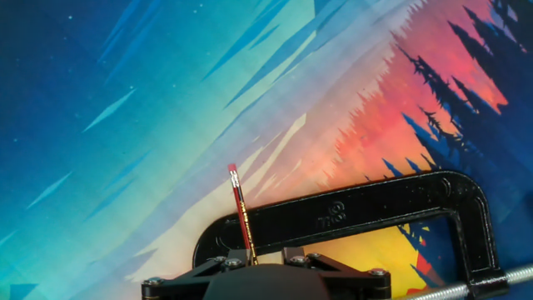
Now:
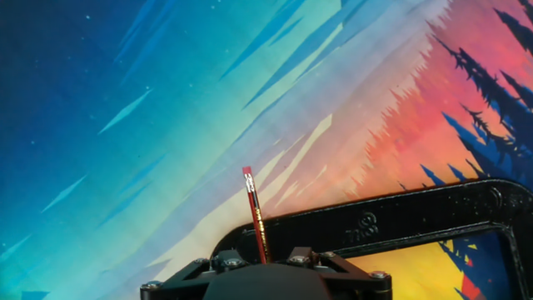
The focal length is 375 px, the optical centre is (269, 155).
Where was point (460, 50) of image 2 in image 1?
[418, 57]
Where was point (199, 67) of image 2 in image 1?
[182, 69]
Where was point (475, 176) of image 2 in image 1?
[429, 168]
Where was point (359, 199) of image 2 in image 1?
[329, 190]
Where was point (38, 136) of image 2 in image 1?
[21, 134]
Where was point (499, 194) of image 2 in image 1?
[448, 184]
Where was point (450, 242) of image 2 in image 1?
[407, 225]
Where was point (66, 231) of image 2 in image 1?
[53, 225]
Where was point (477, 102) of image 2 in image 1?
[432, 104]
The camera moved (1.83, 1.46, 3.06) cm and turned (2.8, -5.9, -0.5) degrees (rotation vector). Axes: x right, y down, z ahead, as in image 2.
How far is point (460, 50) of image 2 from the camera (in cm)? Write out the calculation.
Match in image 1: (418, 57)
Lens distortion: small
With the camera's turn undone = (418, 57) rotated by (-2.8, 5.9, 0.5) degrees = (464, 74)
Parallax in y = 74 - 50 = 24 px
Pixels from centre = 74 - 155 = -81 px
Depth = (focal length · move down - pixels from centre · move ahead) / parallax = (375 · 1.46 - (-81) · 3.06) / 24 = (547.5 - (-247.86)) / 24 = 795.36 / 24 = 33.1 cm
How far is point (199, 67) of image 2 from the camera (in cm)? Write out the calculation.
Match in image 1: (182, 69)
Lens distortion: small
With the camera's turn undone = (182, 69) rotated by (-2.8, 5.9, 0.5) degrees = (223, 89)
Parallax in x = 223 - 199 = 24 px
Pixels from centre = 223 - 269 = -46 px
Depth = (focal length · move right - pixels from centre · move ahead) / parallax = (375 · 1.83 - (-46) · 3.06) / 24 = (686.25 - (-140.76)) / 24 = 827.01 / 24 = 34.5 cm
